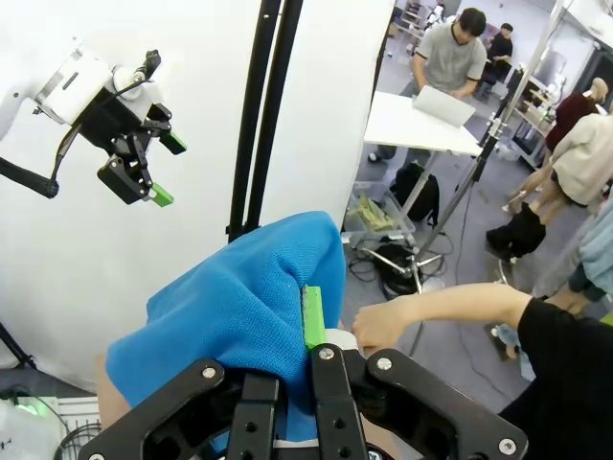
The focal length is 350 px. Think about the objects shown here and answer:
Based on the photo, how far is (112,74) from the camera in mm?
281

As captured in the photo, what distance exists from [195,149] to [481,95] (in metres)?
6.37

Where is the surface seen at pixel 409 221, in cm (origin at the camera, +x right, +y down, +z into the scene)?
(71.7, -12.1, 239.6)

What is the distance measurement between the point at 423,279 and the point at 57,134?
2.19 metres

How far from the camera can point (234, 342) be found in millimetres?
107

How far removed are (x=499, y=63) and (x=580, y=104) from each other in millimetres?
3599

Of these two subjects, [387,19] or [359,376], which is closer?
[359,376]

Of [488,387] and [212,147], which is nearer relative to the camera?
[212,147]

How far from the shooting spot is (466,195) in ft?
10.38

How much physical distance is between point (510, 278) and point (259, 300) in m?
2.92

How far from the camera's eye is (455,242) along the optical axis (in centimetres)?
262.1

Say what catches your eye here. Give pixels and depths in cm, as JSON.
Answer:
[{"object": "blue shirt", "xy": [238, 308], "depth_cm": 11.3}]

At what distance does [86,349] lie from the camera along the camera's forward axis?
1.08 metres

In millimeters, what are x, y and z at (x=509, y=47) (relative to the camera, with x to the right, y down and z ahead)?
(3526, -3351, 4737)

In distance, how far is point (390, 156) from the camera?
2.86 m

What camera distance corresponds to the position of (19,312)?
89.7 cm

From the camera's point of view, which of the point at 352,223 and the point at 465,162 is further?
the point at 465,162

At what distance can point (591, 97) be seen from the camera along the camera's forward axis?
2.15 m
